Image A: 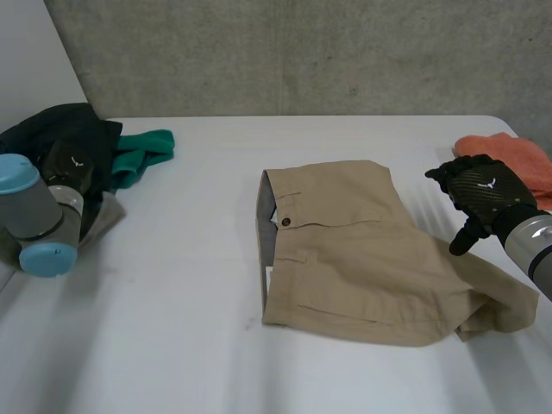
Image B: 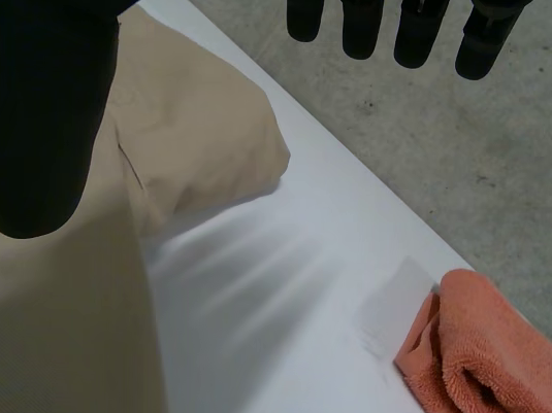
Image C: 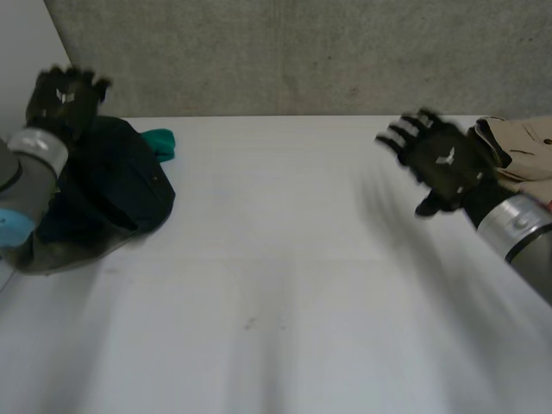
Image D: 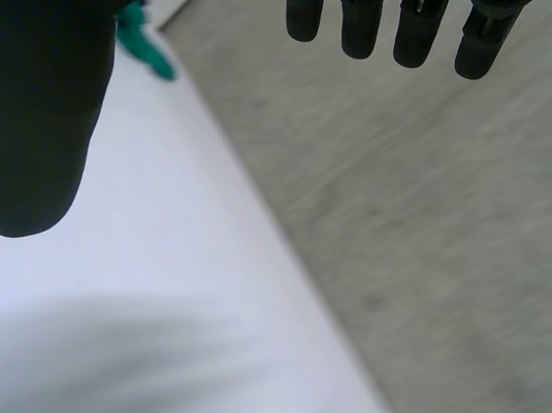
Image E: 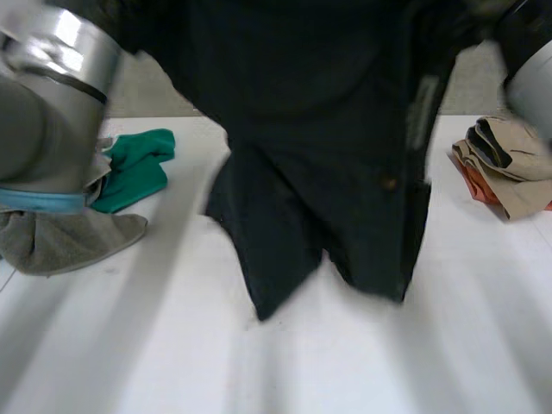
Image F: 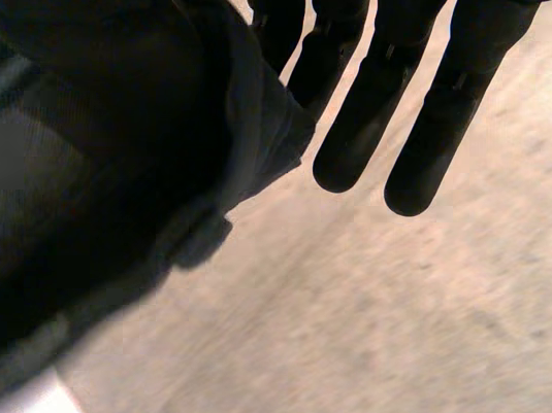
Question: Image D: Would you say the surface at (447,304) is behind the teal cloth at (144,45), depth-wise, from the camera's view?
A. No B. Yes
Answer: A.

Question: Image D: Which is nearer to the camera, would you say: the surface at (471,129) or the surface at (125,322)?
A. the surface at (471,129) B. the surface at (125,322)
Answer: B.

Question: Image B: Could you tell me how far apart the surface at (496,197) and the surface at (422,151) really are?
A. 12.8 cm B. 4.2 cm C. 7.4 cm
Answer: A.

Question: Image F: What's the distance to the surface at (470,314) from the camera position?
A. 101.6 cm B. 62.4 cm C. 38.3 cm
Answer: B.

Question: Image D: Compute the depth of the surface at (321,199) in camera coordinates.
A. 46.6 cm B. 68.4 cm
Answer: B.

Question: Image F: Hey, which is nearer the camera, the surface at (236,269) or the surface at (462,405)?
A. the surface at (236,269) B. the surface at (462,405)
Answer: B.

